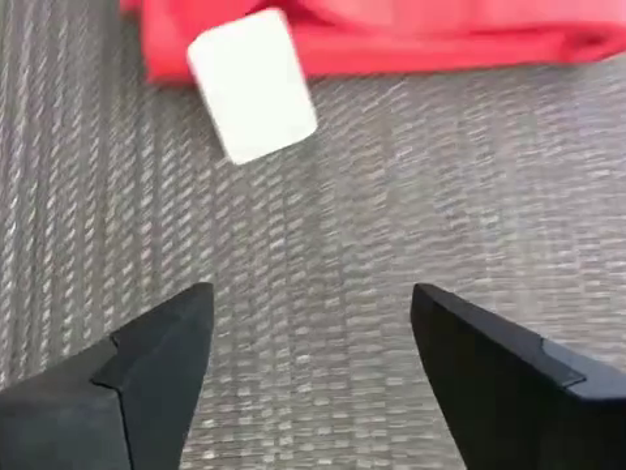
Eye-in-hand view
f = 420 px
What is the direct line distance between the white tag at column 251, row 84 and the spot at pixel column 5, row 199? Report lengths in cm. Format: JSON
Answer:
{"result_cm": 11.0}
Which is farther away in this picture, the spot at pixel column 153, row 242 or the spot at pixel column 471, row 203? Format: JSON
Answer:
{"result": "spot at pixel column 471, row 203"}
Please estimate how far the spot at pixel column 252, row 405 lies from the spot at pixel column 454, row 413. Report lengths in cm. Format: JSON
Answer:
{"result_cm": 9.5}
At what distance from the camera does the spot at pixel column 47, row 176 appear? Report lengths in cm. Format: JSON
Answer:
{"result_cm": 16.8}
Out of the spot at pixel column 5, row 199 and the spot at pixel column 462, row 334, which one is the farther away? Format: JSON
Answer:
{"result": "spot at pixel column 5, row 199"}
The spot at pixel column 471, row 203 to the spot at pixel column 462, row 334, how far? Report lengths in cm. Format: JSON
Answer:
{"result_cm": 13.0}
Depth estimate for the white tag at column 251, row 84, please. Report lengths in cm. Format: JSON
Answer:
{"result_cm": 17.5}
